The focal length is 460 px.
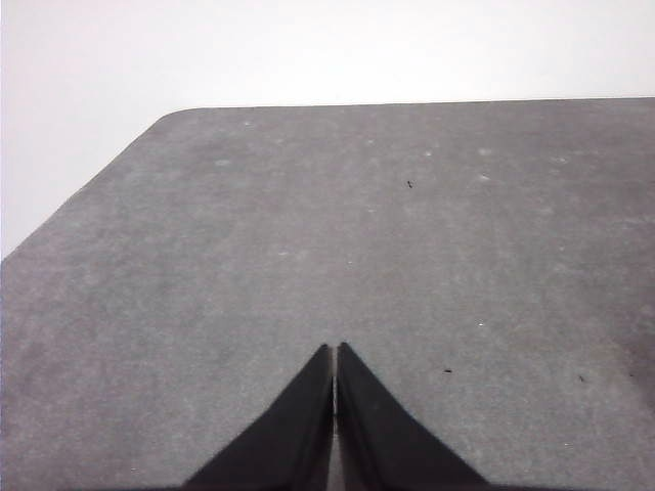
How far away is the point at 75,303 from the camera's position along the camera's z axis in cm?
33.4

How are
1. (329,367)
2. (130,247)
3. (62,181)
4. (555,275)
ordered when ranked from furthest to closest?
1. (62,181)
2. (130,247)
3. (555,275)
4. (329,367)

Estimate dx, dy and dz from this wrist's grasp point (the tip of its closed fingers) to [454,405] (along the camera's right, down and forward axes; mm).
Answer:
(63, 56, 126)

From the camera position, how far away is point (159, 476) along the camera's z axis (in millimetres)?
221

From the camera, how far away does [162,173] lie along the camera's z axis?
52.1 centimetres

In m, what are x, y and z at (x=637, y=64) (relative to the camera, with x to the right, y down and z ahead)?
(0.437, -0.263, 0.674)

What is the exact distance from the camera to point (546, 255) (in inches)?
14.29

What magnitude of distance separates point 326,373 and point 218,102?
679mm

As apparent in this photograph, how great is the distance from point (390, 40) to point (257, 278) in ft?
1.523

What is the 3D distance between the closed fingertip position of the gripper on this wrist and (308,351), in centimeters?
16.7

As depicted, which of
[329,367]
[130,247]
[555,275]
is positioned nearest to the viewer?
[329,367]

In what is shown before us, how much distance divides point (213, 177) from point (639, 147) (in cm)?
48.3

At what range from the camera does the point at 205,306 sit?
0.325m

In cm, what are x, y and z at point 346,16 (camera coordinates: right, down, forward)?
(1.6, -31.8, 64.6)

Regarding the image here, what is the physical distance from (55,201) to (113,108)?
20.9 cm

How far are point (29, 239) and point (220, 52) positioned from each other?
0.393 metres

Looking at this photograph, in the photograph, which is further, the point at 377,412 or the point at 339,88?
the point at 339,88

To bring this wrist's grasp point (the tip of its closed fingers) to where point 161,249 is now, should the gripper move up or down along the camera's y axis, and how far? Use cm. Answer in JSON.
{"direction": "up", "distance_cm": 2.7}

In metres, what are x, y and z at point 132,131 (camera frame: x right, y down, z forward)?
(-0.320, -0.181, 0.738)

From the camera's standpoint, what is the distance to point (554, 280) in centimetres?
33.5

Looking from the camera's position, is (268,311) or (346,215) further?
(346,215)

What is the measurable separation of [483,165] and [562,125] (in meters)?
0.173

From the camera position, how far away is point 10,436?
243 millimetres

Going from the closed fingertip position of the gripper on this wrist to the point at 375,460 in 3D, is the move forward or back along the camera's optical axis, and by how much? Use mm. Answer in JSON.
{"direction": "back", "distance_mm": 51}

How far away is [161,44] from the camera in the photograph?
0.668 meters

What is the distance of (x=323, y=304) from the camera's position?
322 mm

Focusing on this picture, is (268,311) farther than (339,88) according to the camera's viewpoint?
No
